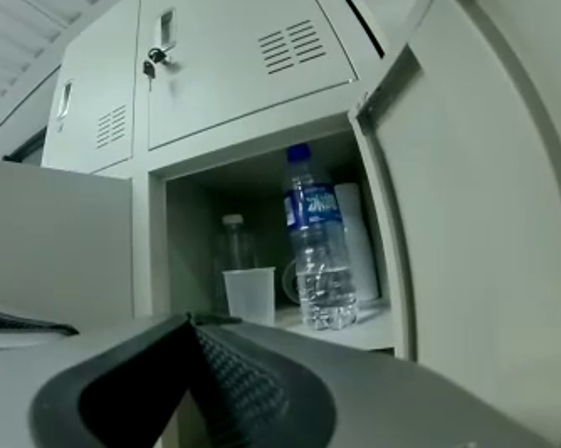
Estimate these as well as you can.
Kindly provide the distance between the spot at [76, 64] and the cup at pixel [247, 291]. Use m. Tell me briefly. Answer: Between the spot at [76, 64] and the cup at pixel [247, 291], the distance is 0.602 metres.
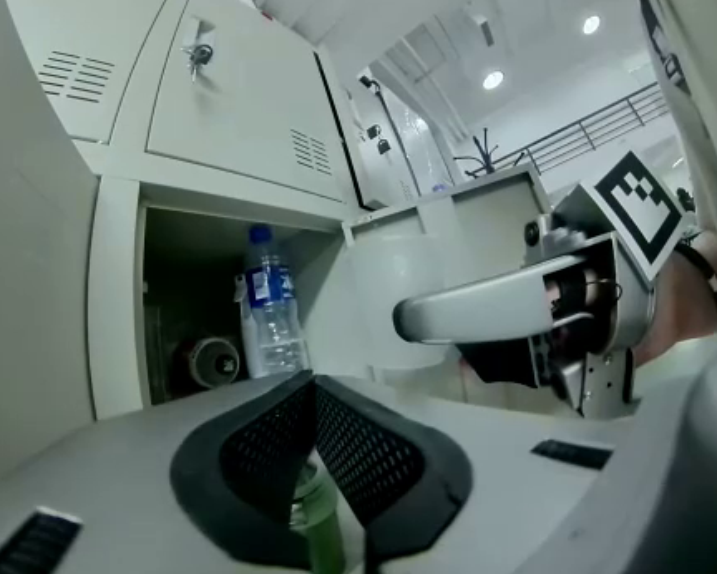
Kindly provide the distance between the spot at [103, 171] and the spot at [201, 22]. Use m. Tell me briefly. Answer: Between the spot at [103, 171] and the spot at [201, 22], the distance is 0.294 metres.
